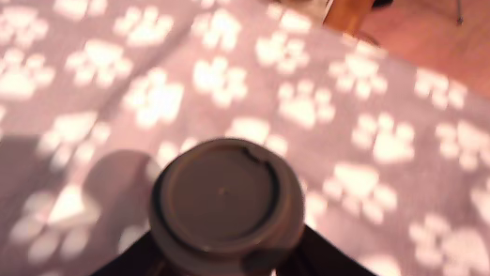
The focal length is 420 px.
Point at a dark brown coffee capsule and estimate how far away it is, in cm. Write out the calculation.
Location: (228, 203)
Edge pixels: (181, 270), (272, 153)
Apparent size = sqrt((272 - 181)^2 + (270 - 153)^2) = 148 px
Physical size ≈ 3.3 cm
Distance = focal length * physical size / apparent size = 420 * 3.3 / 148 = 9.4 cm
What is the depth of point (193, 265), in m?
0.083
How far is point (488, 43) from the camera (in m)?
1.528
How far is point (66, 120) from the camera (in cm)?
20.6
